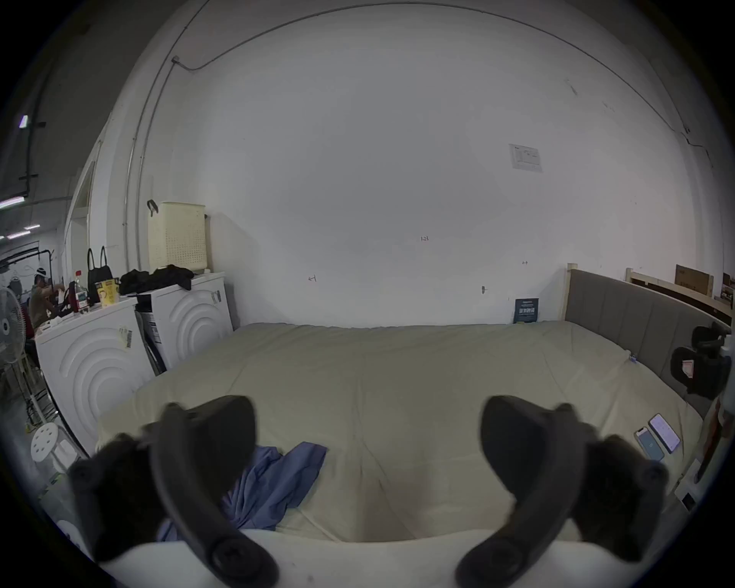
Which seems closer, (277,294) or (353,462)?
(353,462)

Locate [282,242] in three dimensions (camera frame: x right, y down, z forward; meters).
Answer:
(-0.521, -0.320, 1.239)

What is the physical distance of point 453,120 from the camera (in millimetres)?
925

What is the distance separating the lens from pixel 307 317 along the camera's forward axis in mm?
1322

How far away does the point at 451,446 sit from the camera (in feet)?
1.29

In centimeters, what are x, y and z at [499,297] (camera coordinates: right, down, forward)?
(77.0, 1.4, 112.3)

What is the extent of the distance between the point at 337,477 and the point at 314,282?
41.72 inches

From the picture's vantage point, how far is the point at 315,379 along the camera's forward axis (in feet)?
2.26

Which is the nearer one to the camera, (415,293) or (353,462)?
(353,462)

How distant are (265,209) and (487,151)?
137.9 cm

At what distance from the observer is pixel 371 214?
3.709 ft

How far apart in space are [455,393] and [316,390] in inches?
16.96

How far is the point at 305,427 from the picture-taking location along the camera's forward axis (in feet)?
1.57

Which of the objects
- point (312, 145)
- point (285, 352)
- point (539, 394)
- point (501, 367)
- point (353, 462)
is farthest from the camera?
point (312, 145)

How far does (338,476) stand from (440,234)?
112.6 centimetres

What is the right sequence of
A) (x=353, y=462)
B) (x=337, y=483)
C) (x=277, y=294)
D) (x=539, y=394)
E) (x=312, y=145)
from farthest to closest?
(x=277, y=294) > (x=312, y=145) > (x=539, y=394) > (x=353, y=462) > (x=337, y=483)

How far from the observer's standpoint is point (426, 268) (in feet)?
3.78

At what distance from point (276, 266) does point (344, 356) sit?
0.78 m

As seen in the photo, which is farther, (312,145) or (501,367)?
(312,145)

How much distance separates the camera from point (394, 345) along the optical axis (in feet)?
3.04

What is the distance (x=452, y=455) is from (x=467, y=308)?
93.0 cm

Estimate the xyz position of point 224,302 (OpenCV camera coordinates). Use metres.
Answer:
(-0.932, 0.047, 1.221)

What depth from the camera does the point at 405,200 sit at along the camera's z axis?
1.09 meters
